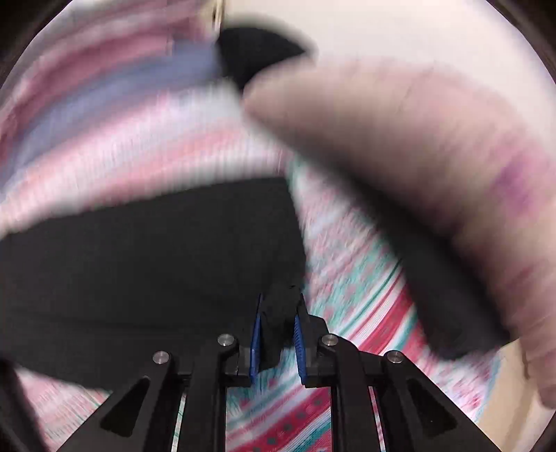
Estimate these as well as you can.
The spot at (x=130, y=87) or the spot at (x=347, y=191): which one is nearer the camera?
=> The spot at (x=347, y=191).
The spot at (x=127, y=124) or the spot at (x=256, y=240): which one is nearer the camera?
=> The spot at (x=256, y=240).
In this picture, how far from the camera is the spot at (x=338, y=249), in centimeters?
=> Roughly 16.8 centimeters.
